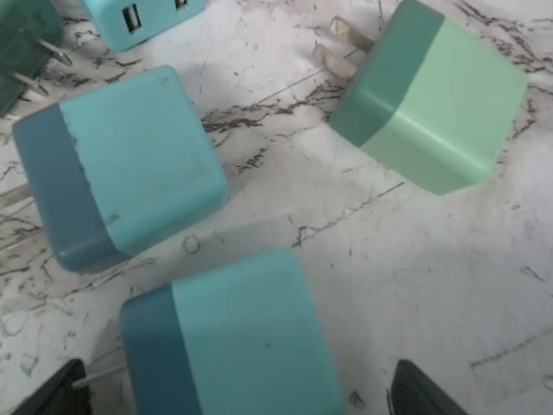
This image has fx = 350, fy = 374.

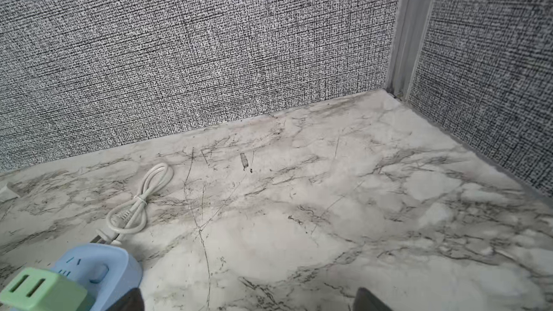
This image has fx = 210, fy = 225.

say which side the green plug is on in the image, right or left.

left

